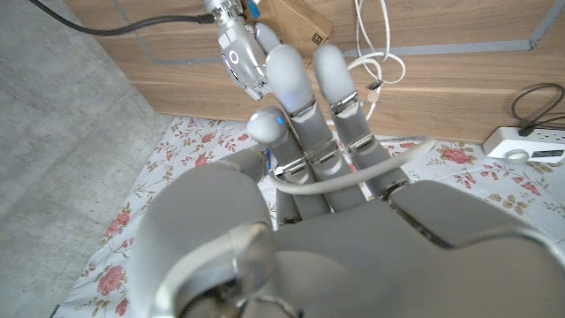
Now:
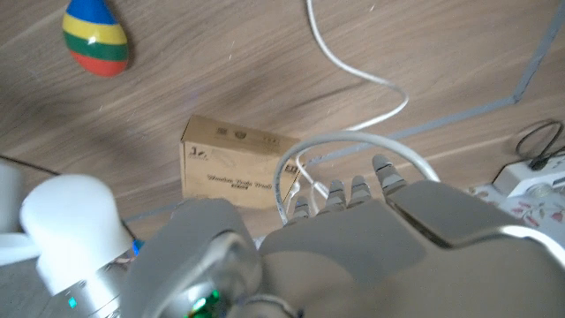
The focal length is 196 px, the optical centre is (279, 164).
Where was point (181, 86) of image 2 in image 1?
out of view
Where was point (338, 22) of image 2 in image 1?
out of view
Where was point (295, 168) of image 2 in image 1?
[320, 39]
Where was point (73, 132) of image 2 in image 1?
out of view
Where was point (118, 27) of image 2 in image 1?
out of view
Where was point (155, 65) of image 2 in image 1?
out of view
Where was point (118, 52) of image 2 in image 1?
out of view
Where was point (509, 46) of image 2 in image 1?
out of view
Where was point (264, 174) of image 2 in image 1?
[295, 37]
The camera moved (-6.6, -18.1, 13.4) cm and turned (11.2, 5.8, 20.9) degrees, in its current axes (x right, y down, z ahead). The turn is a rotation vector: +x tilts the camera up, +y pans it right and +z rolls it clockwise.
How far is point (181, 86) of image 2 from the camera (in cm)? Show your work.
Match in image 1: out of view, so can't triangulate
Estimated depth ~ 30.0 cm
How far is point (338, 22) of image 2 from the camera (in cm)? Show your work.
Match in image 1: out of view, so can't triangulate
Estimated depth ~ 25.5 cm
